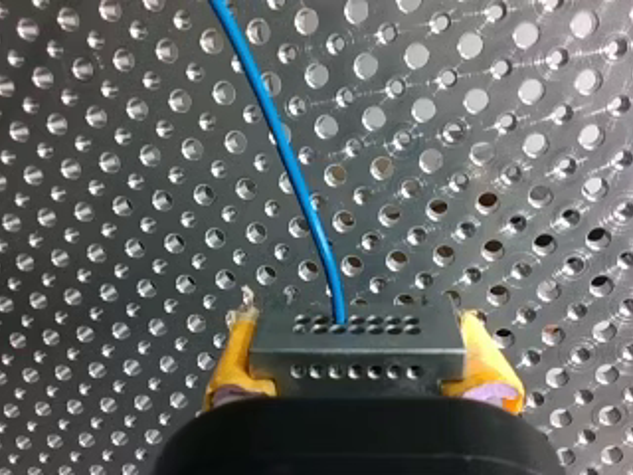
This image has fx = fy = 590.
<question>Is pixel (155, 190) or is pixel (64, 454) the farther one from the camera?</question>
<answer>Pixel (64, 454)</answer>
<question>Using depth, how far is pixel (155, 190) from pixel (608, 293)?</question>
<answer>19.8 centimetres</answer>
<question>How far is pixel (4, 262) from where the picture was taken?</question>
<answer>30.0 centimetres</answer>
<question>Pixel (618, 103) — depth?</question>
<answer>21.7 centimetres</answer>
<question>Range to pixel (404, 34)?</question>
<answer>22.7 centimetres</answer>
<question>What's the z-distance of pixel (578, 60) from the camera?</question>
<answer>21.5 centimetres</answer>
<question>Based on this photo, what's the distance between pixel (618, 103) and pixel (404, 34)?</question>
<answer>8.3 centimetres</answer>
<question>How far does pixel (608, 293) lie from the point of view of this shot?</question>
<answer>23.6 centimetres</answer>
